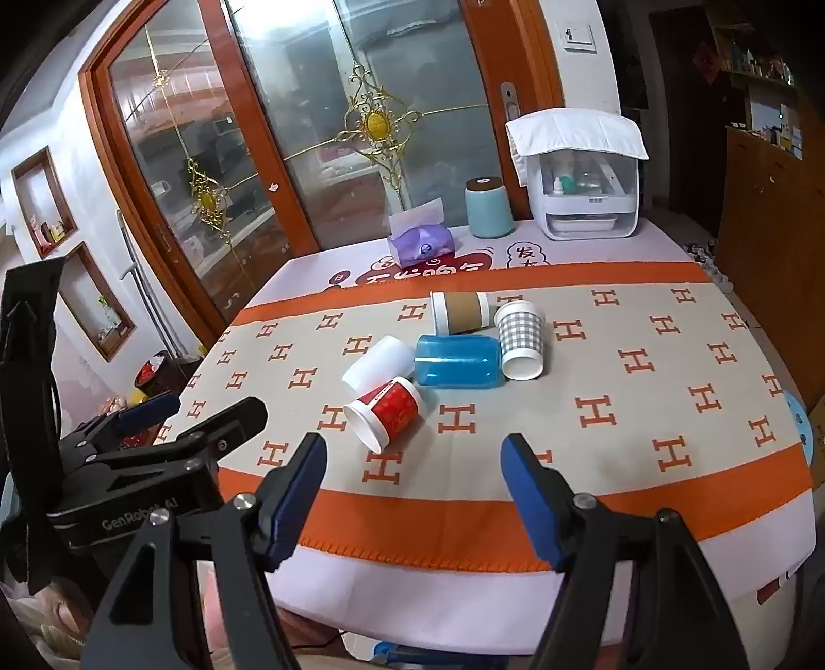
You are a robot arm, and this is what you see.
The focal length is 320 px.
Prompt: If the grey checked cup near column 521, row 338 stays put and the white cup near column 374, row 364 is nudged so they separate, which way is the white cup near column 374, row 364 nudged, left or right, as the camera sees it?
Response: left

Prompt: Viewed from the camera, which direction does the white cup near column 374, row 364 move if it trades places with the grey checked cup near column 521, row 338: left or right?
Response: right

